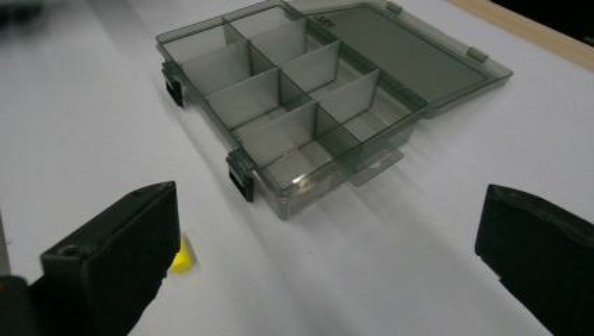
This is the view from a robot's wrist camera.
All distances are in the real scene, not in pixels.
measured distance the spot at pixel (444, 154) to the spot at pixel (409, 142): 2.9 centimeters
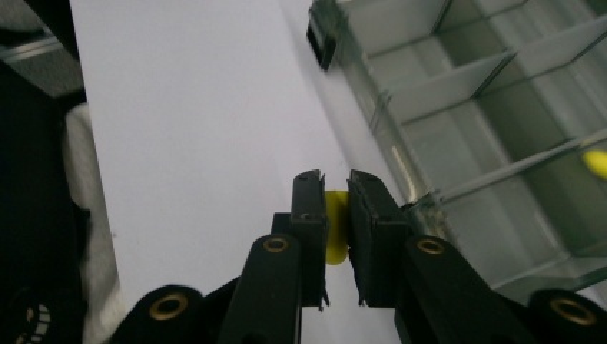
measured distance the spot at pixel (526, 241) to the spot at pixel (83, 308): 28.0 centimeters
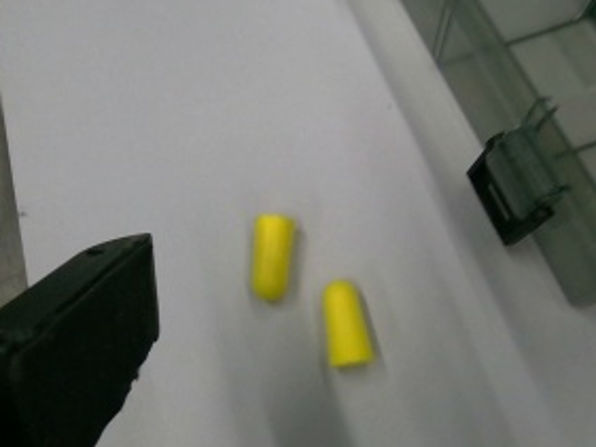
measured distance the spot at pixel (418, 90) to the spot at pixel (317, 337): 9.4 centimeters
